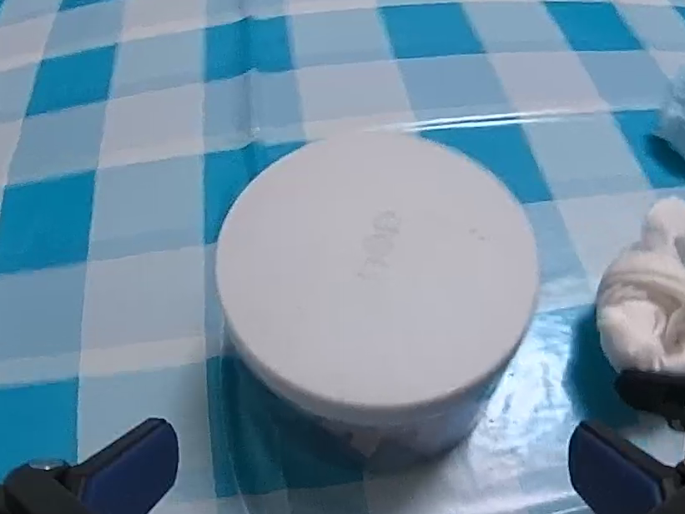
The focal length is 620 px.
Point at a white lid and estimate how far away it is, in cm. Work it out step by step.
Pixel: (378, 265)
Edges: (229, 329), (525, 216)
Size in the image = √((525 - 229)² + (329 - 216)²) = 317 px
Actual size ≈ 9.8 cm
Depth = focal length × actual size / size in the image = 620 × 9.8 / 317 = 19.2 cm
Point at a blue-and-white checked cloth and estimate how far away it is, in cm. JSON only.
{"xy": [7, 295], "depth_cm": 25.5}
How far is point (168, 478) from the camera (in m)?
0.129
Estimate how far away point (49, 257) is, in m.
0.267
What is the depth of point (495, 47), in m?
0.353
